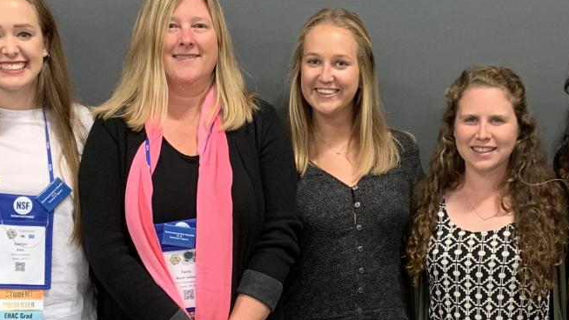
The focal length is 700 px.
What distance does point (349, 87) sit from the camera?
84.4 inches

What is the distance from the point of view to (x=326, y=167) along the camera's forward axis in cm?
217

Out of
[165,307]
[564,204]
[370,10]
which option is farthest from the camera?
[370,10]

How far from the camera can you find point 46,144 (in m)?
2.01

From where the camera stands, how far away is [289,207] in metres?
1.97

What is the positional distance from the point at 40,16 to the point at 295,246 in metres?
0.99

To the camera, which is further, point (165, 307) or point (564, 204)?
point (564, 204)

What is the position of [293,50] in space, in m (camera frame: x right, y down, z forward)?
(0.03, -0.38, 2.48)

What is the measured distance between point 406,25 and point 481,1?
0.28m

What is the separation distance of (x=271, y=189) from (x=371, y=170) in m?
0.35

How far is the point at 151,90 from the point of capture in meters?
1.98

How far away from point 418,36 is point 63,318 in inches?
60.4

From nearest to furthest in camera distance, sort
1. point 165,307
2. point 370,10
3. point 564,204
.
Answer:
1. point 165,307
2. point 564,204
3. point 370,10

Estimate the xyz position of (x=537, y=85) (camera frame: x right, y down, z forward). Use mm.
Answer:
(926, -272, 2577)

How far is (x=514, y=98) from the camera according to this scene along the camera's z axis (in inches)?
81.6

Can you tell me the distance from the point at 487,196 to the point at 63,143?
1.26 meters

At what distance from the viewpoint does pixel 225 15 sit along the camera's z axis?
2.50m

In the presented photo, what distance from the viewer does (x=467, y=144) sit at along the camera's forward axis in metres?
2.05

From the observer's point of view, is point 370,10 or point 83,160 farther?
point 370,10

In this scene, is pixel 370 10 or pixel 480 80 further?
pixel 370 10

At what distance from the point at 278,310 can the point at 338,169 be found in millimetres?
476

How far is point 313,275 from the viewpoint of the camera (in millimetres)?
2078

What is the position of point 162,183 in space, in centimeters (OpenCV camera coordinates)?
(-33, 7, 190)
